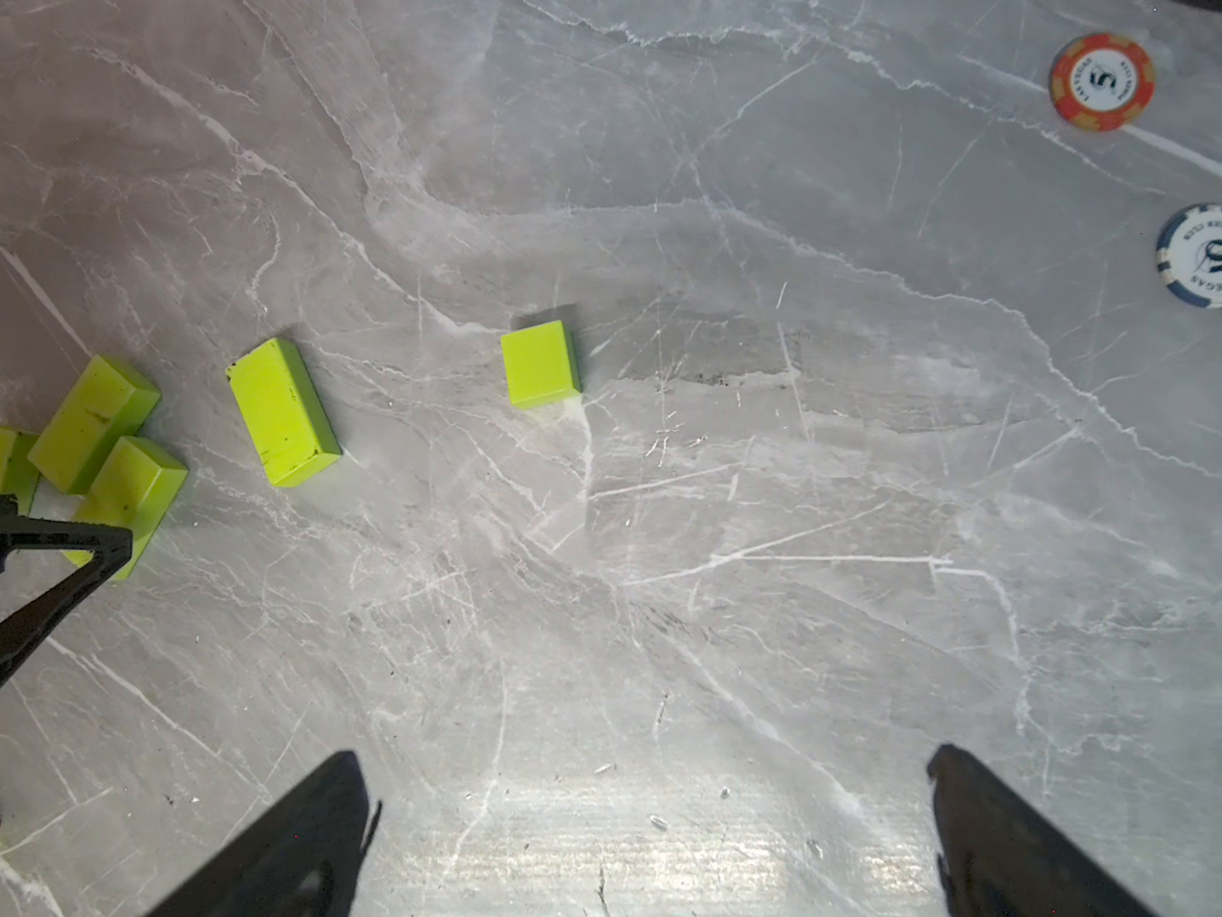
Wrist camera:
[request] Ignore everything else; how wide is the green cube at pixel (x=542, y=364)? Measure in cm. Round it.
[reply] 3 cm
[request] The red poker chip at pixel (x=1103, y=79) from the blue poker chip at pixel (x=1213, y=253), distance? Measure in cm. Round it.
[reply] 8 cm
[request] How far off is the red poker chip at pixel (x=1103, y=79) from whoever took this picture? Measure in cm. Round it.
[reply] 25 cm
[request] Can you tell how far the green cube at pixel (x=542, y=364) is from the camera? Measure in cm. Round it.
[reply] 26 cm
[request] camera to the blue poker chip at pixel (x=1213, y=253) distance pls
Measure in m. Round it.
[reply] 0.24 m
